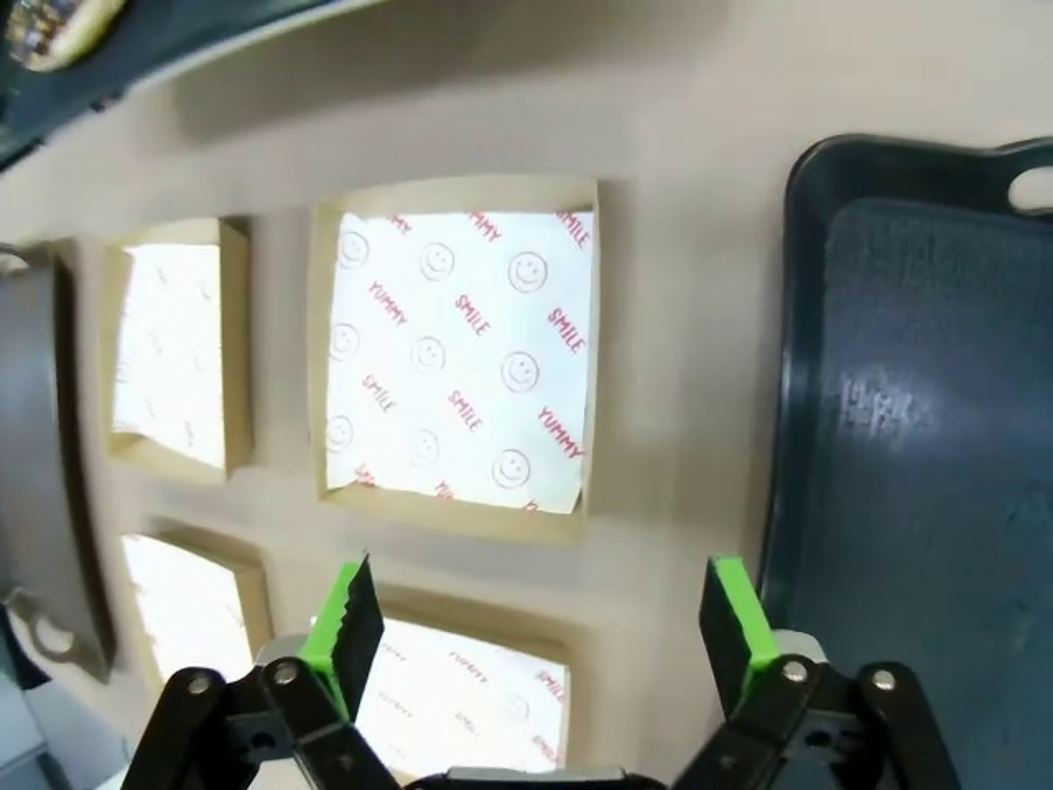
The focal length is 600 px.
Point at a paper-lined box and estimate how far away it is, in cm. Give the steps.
Pixel: (458, 353)
Endpoints: (454, 178), (454, 525)
Apparent span = 525 - 178 = 347 px
True span: about 15.5 cm
Depth = focal length * true span / apparent span = 600 * 15.5 / 347 = 26.8 cm
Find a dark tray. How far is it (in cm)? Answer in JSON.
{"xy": [922, 413], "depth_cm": 20.5}
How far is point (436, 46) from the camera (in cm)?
25.4
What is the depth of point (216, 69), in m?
0.301
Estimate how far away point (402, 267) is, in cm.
27.4
